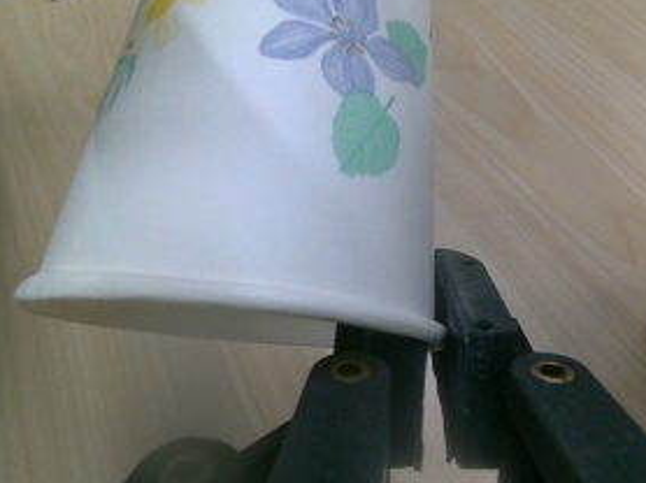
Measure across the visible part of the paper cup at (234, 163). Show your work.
True span ≈ 5.6 cm
Edge pixels: (80, 163), (431, 163)
Apparent span = 431 - 80 = 351 px
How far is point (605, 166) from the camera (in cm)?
22.9
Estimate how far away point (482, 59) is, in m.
0.28
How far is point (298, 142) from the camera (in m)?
0.07
